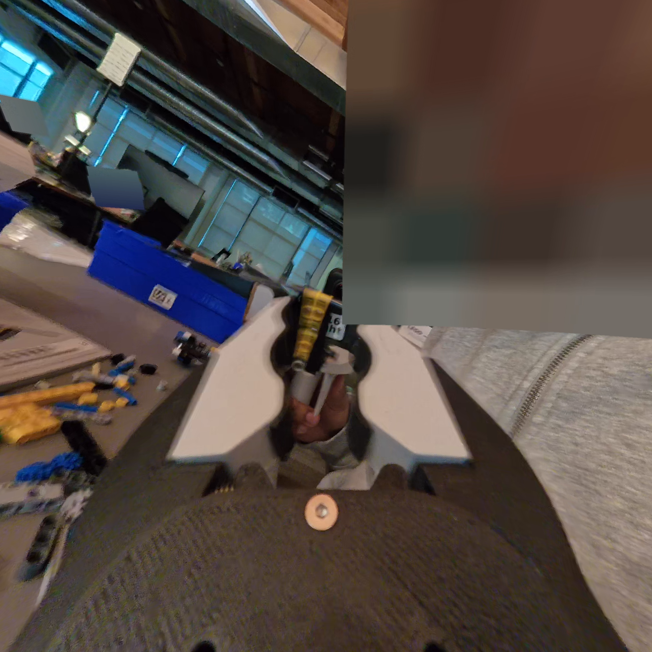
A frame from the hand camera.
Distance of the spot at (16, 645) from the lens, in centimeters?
4.0 cm
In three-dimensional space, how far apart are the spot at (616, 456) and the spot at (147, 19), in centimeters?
581.2 cm
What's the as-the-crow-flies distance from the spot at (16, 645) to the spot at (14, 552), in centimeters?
12.3 cm
